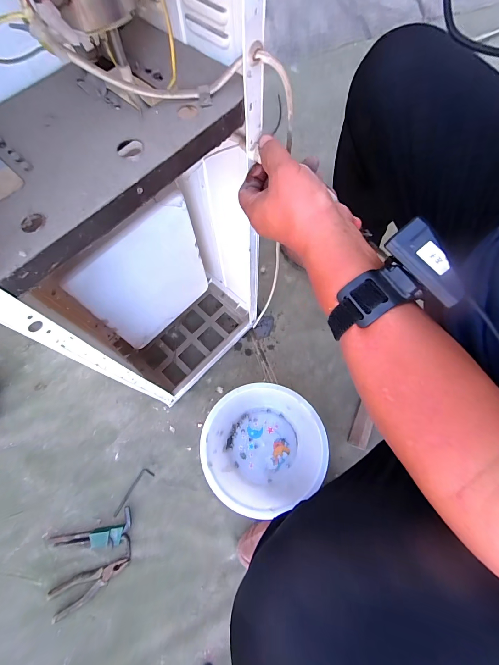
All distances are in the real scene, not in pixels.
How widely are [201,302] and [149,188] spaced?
1.757 feet

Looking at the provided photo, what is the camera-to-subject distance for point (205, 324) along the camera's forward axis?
0.762 meters

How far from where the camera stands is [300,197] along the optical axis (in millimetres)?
257

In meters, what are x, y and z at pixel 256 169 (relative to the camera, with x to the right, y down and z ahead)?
(0.007, -0.177, 0.323)

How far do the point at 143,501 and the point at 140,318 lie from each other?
1.333 feet

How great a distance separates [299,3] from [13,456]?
1773 millimetres

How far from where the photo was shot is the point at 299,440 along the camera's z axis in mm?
670

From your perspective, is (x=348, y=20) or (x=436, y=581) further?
(x=348, y=20)

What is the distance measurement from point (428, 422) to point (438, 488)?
41 mm

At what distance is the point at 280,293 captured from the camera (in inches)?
30.68

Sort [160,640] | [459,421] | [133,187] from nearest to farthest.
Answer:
[459,421] → [133,187] → [160,640]

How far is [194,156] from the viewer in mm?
259

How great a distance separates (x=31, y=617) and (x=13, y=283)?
734 mm

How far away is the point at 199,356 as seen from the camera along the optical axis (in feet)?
2.465

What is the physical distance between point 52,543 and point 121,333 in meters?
0.480

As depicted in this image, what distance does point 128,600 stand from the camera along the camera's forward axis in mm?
580

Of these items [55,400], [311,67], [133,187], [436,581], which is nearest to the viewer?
[133,187]

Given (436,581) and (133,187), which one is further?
(436,581)

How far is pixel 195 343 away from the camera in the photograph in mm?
743

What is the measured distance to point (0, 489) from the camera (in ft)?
2.122

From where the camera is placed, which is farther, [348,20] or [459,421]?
[348,20]

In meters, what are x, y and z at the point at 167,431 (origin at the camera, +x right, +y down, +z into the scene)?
(-0.194, 0.234, 0.695)

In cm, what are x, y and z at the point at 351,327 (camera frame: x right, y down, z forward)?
(8.3, -0.4, 24.5)
